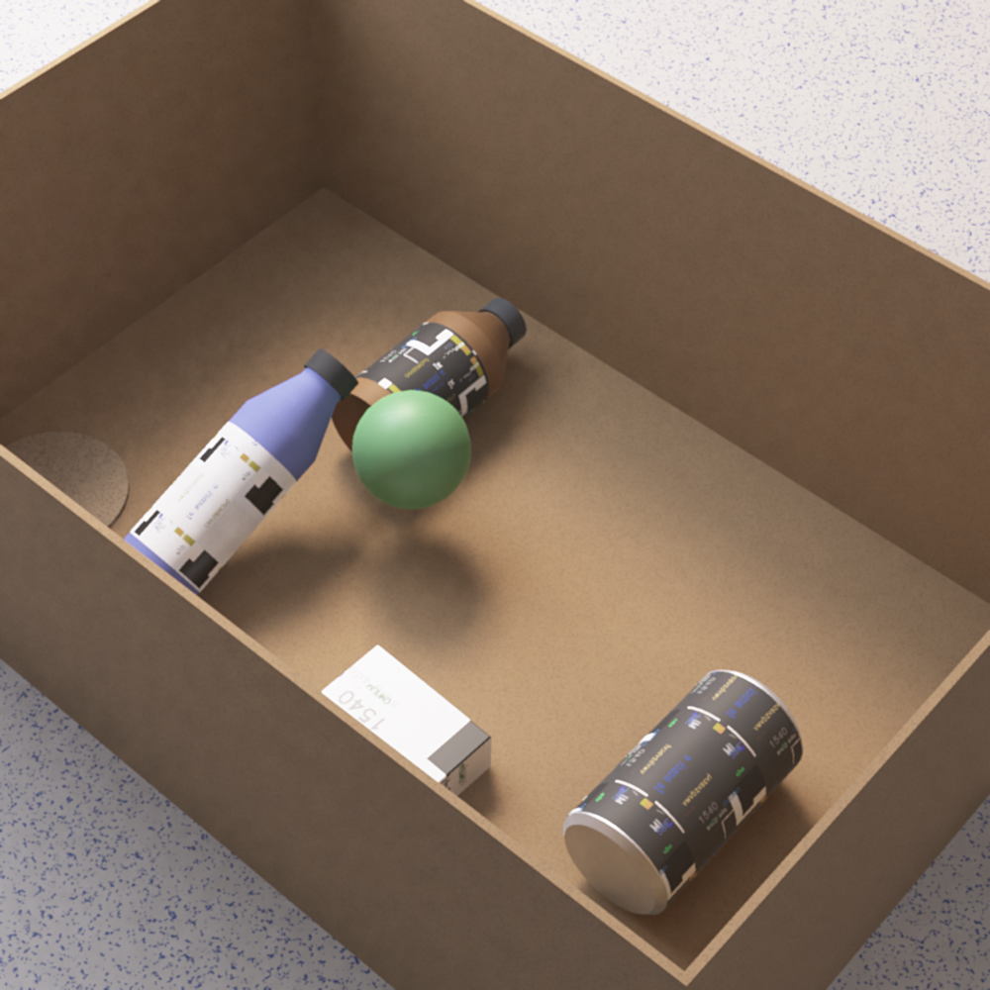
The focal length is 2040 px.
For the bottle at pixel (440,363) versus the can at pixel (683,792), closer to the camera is the can.
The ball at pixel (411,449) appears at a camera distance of 1110 millimetres.
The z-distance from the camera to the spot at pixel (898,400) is 1107 millimetres.
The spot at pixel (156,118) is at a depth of 1207 millimetres.
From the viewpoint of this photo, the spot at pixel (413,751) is 1058 millimetres away.
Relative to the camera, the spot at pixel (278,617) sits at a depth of 1148 millimetres.
